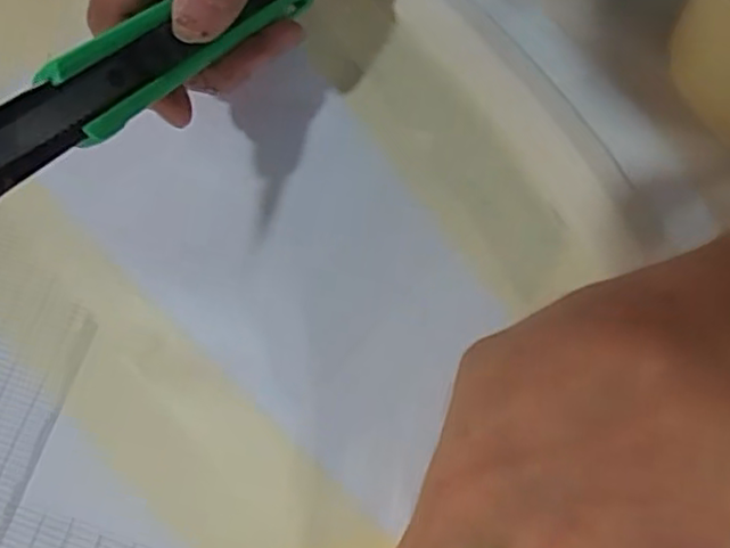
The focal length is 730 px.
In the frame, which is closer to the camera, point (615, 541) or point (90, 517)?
point (615, 541)

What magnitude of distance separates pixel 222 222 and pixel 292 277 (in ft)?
0.12

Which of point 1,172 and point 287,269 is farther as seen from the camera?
point 287,269

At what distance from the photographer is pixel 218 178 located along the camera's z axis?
0.933 ft

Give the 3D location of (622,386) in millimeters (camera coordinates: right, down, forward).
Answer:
(61, 26, 182)

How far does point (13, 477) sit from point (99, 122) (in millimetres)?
124

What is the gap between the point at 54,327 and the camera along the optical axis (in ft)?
0.85

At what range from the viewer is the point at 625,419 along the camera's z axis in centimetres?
18.1

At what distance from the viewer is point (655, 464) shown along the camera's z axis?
0.18 m

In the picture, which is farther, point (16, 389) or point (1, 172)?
point (16, 389)

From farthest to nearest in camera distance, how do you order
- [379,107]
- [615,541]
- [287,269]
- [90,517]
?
[379,107], [287,269], [90,517], [615,541]

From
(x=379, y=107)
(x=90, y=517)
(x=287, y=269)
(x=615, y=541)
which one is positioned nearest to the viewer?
(x=615, y=541)

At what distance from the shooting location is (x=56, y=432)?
9.79 inches

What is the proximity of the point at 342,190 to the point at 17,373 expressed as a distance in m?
0.14

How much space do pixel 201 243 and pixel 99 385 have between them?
0.203 feet

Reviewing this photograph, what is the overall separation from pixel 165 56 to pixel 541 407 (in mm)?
152

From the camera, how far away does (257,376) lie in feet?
0.84

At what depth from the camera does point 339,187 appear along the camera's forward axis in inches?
11.31

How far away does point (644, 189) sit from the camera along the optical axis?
0.27 meters

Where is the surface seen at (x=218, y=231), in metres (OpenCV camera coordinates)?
(-0.056, -0.016, 0.275)

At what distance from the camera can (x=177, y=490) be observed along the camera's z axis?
0.24 metres

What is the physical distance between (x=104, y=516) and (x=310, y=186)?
137 millimetres

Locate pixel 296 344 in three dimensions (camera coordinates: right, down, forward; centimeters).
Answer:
(-2.5, 2.4, 26.0)
